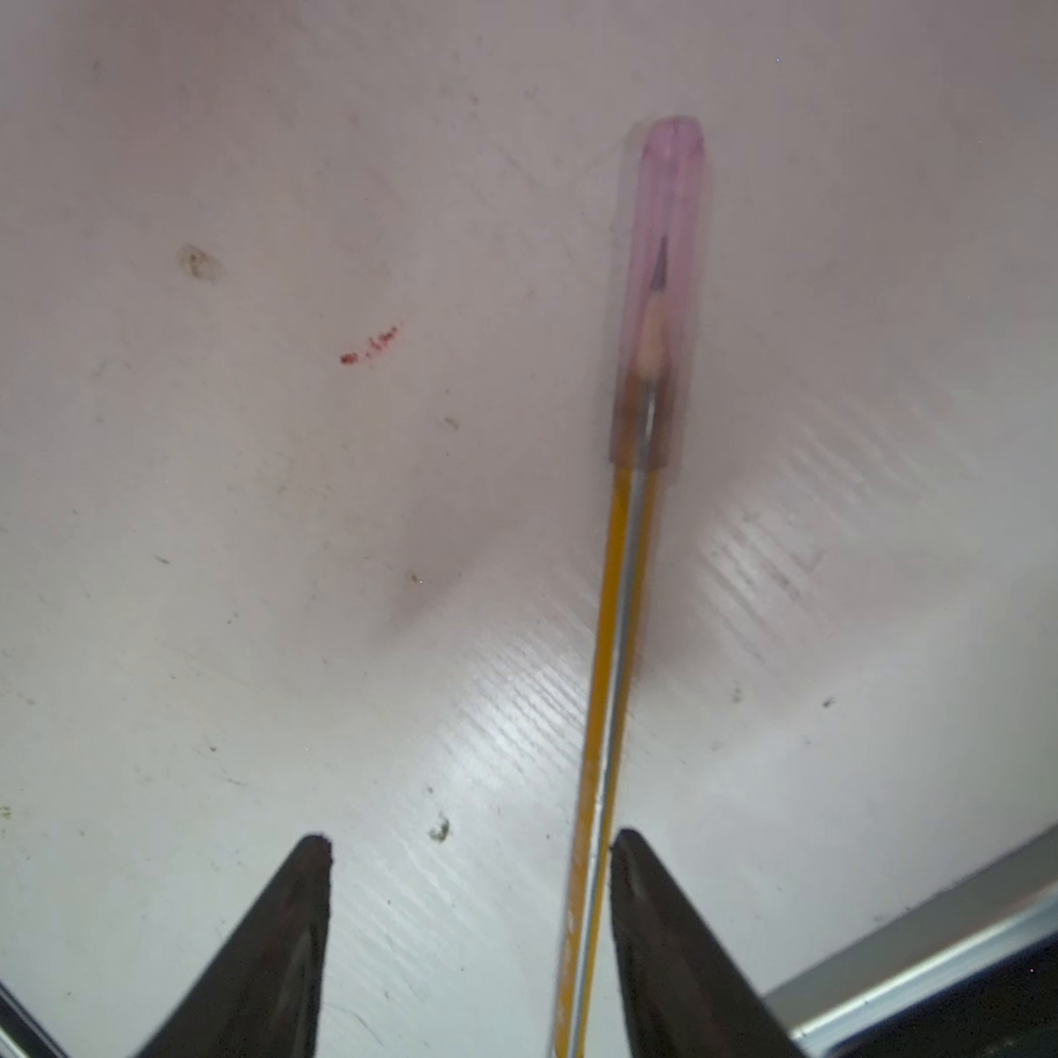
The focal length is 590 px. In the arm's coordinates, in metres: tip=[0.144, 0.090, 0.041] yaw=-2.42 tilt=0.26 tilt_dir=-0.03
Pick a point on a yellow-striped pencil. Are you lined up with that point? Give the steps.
Yellow-striped pencil: at (609, 642)
Where the gripper would land: (512, 728)
Offset right in the picture ≈ 0.020 m
Offset up in the picture ≈ 0.021 m
Picture right, in the arm's axes = (cos(yaw), sin(yaw)) = (cos(-2.42), sin(-2.42)) = (-0.751, -0.661)
Picture up, in the arm's axes = (-sin(yaw), cos(yaw)) = (0.661, -0.751)
Move = offset right × picture right + offset up × picture up = 0.020 × (-0.751, -0.661) + 0.021 × (0.661, -0.751) = (-0.001, -0.029) m
Goal = tip + move = (0.144, 0.090) + (-0.001, -0.029) = (0.143, 0.061) m
Length of the move = √((-0.001)² + (-0.029)²) = 0.029 m
Lined up (within 0.02 m)? 0.029 ≥ 0.02, so no
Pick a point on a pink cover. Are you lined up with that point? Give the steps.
Pink cover: at (659, 275)
Where the gripper would land: (512, 728)
Offset right in the picture ≈ 0.024 m
Offset up in the picture ≈ 0.086 m
Picture right, in the arm's axes = (cos(yaw), sin(yaw)) = (cos(-2.42), sin(-2.42)) = (-0.751, -0.661)
Picture up, in the arm's axes = (-sin(yaw), cos(yaw)) = (0.661, -0.751)
Move = offset right × picture right + offset up × picture up = 0.024 × (-0.751, -0.661) + 0.086 × (0.661, -0.751) = (0.039, -0.080) m
Goal = tip + move = (0.144, 0.090) + (0.039, -0.080) = (0.183, 0.010) m
Length of the move = √(0.039² + (-0.080)²) = 0.089 m
Lined up (within 0.02 m)? 0.089 ≥ 0.02, so no
